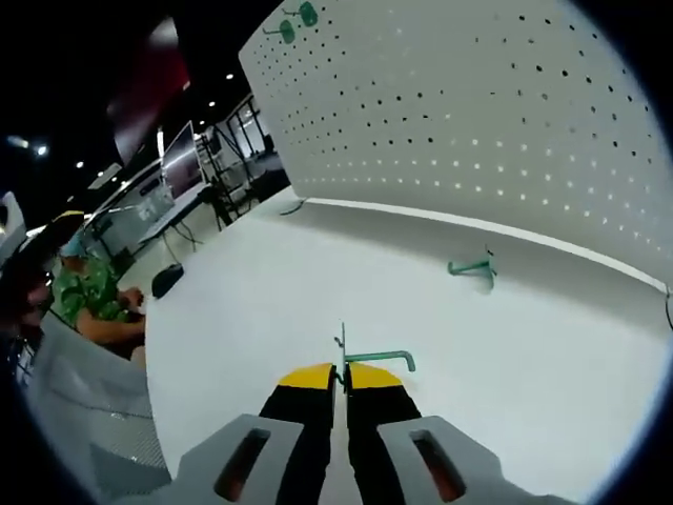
Q1. Are the camera and the white table at 242,304 more than 15 centimetres apart? True or false?
A1. true

Q2. Depth estimate for point 180,394, please.
A2. Along the camera's viewing axis, point 180,394 is 16.0 centimetres out.

Q3. what is distance of point 485,281 to the camera
A3. The scene depth at point 485,281 is 16.4 centimetres.

Q4. What is the depth value of the white pegboard at 474,116?
A4. From the lens, the white pegboard at 474,116 is about 14.6 centimetres away.

